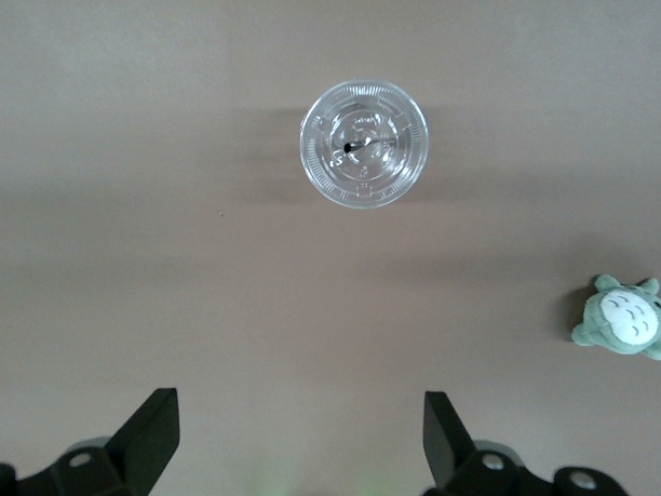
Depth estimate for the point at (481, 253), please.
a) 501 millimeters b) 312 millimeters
a)
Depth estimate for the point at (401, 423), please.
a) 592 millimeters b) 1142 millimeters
a)
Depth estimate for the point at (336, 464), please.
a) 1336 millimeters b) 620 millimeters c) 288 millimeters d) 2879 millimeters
b)
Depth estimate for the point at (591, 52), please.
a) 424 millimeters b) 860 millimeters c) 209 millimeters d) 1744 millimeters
a)
